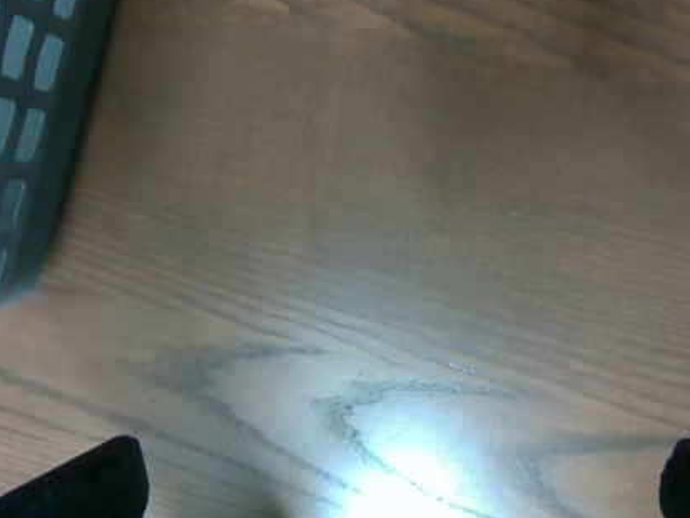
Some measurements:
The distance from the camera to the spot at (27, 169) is 286 mm.
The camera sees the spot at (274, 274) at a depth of 314 mm.
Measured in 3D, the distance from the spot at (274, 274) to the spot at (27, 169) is 132 mm.
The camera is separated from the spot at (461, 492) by 301 mm.
